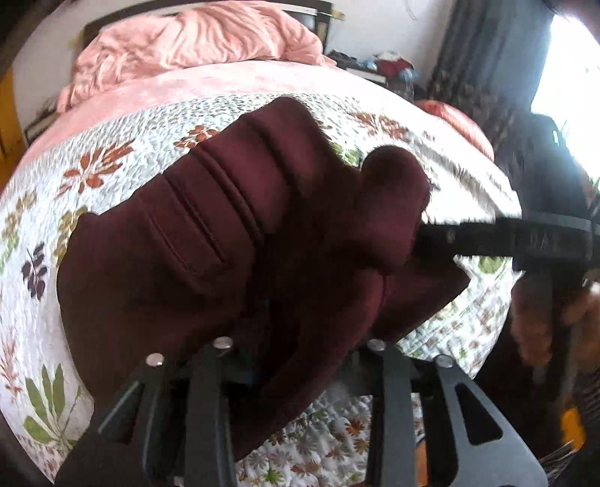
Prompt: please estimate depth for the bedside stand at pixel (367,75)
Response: about 150 cm

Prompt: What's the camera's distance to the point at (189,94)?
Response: about 49 cm

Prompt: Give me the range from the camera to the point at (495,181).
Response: about 50 cm

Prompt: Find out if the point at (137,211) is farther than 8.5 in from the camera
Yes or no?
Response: no

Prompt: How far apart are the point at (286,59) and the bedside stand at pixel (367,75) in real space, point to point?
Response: about 87 cm

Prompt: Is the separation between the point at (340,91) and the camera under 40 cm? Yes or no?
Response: no

